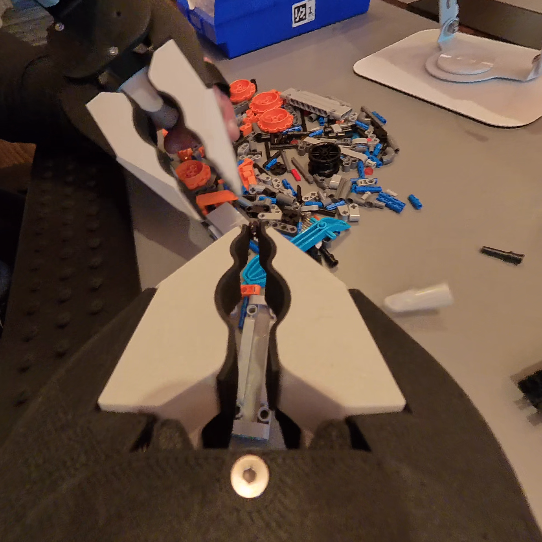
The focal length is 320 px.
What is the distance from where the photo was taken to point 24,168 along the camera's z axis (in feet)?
1.67

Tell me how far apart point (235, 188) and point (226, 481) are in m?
0.16

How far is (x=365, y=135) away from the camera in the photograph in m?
0.33

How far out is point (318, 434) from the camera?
61 mm

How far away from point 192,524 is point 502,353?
0.21 meters

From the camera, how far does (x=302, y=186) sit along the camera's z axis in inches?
11.82

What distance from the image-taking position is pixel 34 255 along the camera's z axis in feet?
0.84

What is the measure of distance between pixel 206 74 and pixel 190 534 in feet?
0.68

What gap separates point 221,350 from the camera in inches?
2.97

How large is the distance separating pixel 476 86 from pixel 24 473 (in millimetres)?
477

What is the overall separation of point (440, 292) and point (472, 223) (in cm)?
8.2

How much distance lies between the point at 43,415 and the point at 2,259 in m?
0.29

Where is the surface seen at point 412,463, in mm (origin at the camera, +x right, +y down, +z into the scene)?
(24, 33, 58)

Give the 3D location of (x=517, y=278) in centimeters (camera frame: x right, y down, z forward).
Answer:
(16.6, 0.4, 22.5)

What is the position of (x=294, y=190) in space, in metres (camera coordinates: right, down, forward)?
(0.021, -0.078, 0.298)

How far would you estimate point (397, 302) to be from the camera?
8.51 inches

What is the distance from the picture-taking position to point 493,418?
17.9 cm

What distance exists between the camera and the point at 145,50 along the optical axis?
0.18m
